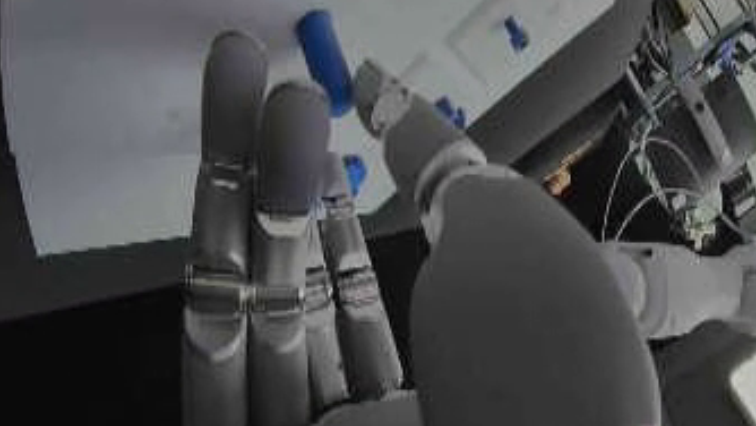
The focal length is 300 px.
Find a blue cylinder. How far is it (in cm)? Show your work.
Pixel: (318, 37)
Endpoints: (309, 12), (343, 113)
Span in the image = √((343 - 309)² + (113 - 12)²) = 107 px
True span ≈ 4.3 cm
Depth = focal length · true span / span in the image = 300 · 4.3 / 107 = 12.1 cm
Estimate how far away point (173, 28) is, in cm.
8.8
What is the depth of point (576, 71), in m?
0.388
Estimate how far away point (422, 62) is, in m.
0.203
